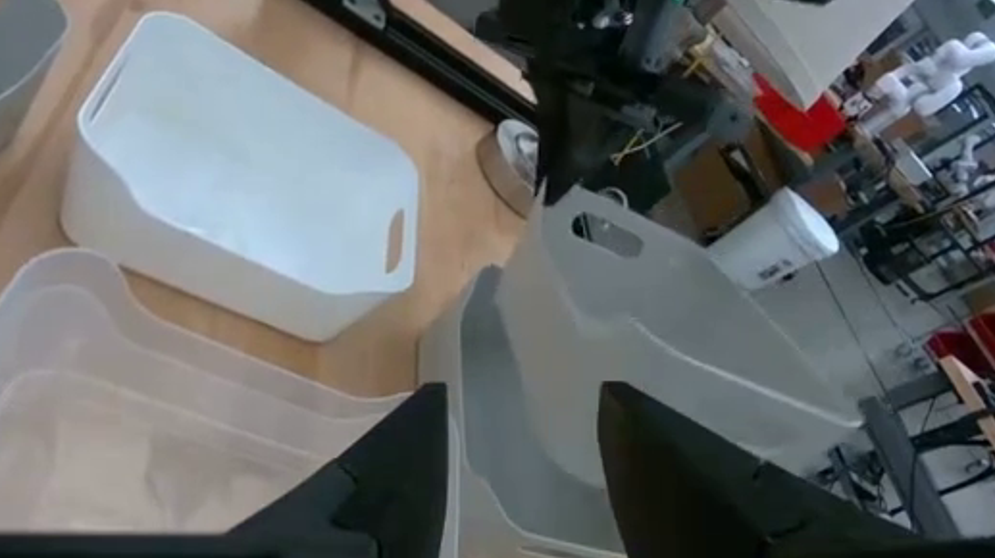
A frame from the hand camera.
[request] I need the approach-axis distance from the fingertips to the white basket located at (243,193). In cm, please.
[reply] around 33 cm
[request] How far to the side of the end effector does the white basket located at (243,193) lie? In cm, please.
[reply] left 16 cm
